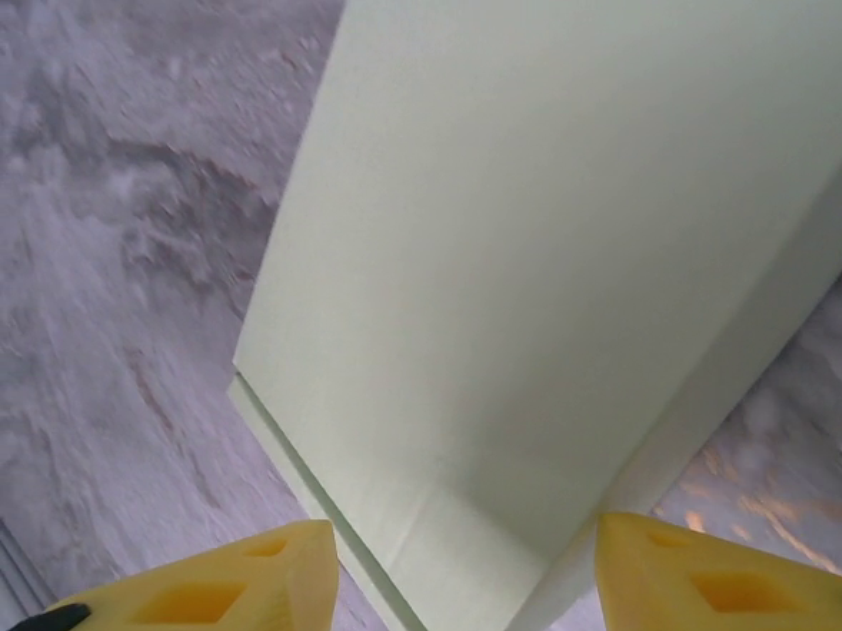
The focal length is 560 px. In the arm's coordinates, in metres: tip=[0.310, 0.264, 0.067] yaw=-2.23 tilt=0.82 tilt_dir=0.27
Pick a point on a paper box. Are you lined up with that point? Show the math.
Paper box: pixel (572, 245)
Spot straight below the gripper: (490, 531)
Error right in the picture ≈ 0.017 m
Error up in the picture ≈ 0.048 m
Picture right, in the arm's axes = (cos(yaw), sin(yaw)) = (cos(-2.23), sin(-2.23)) = (-0.612, -0.790)
Picture up, in the arm's axes = (-sin(yaw), cos(yaw)) = (0.790, -0.612)
Move = error right × picture right + error up × picture up = 0.017 × (-0.612, -0.790) + 0.048 × (0.790, -0.612) = (0.028, -0.043) m
Goal = tip + move = (0.310, 0.264) + (0.028, -0.043) = (0.338, 0.221) m
Distance to move = √(0.028² + (-0.043)²) = 0.051 m
Lined up (within 0.02 m)? 0.051 ≥ 0.02, so no
